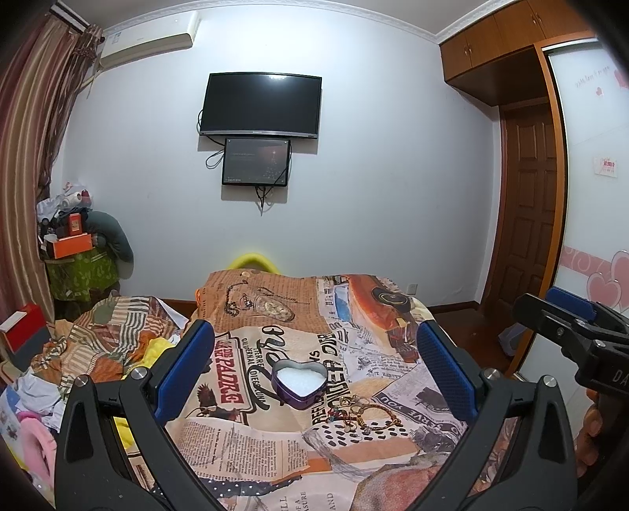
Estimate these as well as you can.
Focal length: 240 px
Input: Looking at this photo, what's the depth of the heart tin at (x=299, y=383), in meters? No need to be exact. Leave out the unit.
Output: 0.38
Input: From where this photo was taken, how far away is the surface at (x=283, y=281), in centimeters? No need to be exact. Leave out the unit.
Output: 92
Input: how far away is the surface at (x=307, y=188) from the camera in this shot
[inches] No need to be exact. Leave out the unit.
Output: 59
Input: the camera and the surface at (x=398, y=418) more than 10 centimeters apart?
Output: yep
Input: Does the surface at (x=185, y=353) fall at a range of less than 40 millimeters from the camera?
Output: nope
